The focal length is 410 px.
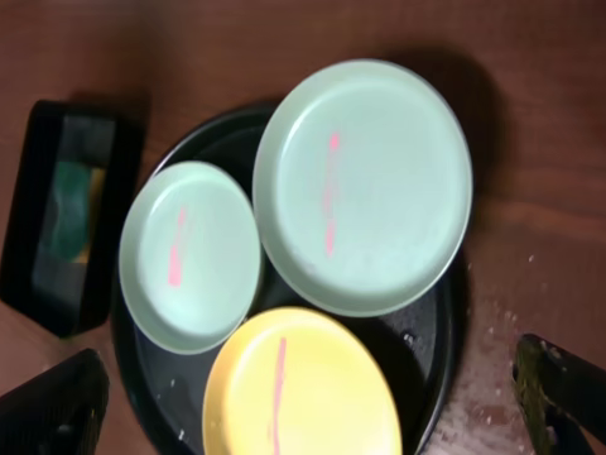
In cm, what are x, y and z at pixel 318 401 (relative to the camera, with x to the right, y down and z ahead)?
(1.3, 14.0, 33.1)

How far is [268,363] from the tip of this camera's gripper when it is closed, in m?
0.277

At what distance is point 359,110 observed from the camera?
31.0 centimetres

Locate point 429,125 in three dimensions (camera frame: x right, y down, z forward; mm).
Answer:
(85, -68, 276)

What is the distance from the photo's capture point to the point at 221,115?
0.397 metres

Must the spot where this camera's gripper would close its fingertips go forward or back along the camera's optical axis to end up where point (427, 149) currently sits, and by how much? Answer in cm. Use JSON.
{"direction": "forward", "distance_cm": 18.5}

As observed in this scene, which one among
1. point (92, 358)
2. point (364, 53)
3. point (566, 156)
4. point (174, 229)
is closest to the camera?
point (92, 358)

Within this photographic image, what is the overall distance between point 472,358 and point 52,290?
517 mm

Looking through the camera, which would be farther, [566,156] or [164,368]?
[164,368]

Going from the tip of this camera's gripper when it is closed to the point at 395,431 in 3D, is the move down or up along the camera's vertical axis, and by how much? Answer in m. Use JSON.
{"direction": "down", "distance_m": 0.104}

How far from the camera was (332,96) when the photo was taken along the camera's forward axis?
320 millimetres

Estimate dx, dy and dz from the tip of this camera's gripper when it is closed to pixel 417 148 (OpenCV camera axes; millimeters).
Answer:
(81, -89, 189)

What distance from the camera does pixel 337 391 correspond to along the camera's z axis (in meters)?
0.322

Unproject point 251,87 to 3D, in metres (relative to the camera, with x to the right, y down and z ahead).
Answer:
(-0.051, -0.140, 0.408)

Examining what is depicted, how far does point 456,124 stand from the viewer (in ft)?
0.832

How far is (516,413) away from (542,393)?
230 mm

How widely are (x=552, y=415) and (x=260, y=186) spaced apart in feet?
0.974

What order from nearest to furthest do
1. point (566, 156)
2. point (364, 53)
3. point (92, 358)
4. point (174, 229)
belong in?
point (92, 358) → point (566, 156) → point (364, 53) → point (174, 229)

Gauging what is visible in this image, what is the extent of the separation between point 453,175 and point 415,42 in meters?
0.132

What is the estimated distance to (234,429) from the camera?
0.370 metres

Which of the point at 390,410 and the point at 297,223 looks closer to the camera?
the point at 390,410

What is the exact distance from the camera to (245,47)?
16.37 inches

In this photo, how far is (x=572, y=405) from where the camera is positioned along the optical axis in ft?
0.248

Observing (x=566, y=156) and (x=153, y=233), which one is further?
(x=153, y=233)

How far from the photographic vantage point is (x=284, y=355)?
350 mm

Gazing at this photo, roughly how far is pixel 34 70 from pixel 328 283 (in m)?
0.589

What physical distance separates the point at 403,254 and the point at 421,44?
170 mm
